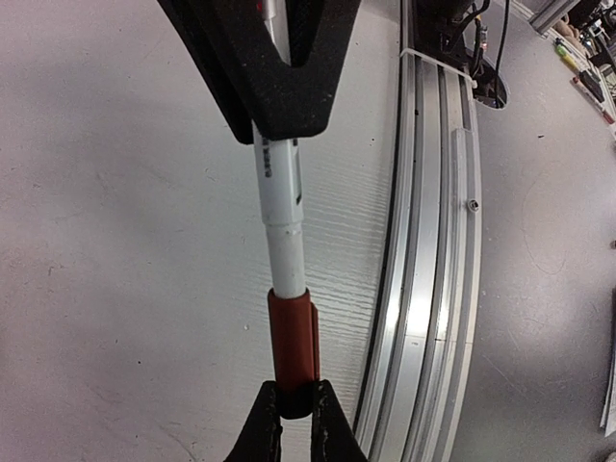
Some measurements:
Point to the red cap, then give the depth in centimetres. (293,351), 8 cm
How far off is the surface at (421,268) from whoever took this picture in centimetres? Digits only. 25
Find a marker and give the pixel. (279,202)
